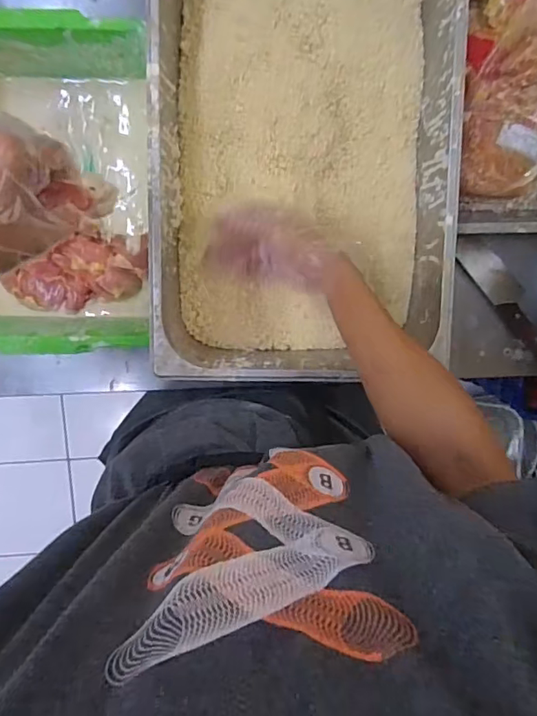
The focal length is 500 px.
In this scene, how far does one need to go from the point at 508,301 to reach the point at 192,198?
1.481 ft

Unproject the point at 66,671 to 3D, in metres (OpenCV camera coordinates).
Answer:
(-0.087, 0.133, 0.231)

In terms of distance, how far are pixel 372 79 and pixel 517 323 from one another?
379 millimetres

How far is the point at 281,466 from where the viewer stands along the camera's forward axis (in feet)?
1.23

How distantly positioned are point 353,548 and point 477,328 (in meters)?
0.50

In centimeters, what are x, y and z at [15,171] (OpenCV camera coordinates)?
(-15.0, -11.2, 29.0)

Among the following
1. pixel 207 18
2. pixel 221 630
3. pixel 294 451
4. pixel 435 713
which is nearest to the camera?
pixel 435 713

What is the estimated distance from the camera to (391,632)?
0.24 meters

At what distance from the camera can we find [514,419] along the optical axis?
0.70m

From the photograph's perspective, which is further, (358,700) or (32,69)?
(32,69)

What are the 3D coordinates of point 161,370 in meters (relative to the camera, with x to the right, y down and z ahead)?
(-0.117, 0.010, 0.555)

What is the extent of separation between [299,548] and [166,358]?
300mm

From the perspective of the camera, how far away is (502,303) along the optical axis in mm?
697

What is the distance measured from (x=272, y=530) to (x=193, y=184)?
1.415ft

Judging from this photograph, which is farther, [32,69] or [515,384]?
[515,384]

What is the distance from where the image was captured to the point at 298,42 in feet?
1.93

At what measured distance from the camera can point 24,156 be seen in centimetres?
29.4

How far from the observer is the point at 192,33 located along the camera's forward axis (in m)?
0.57

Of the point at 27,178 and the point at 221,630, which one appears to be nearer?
the point at 221,630

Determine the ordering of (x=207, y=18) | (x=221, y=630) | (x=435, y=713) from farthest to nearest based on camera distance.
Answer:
(x=207, y=18) > (x=221, y=630) > (x=435, y=713)

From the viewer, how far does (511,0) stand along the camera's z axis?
56.4 centimetres

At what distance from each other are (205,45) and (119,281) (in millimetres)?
305

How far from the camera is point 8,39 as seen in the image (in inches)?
20.78
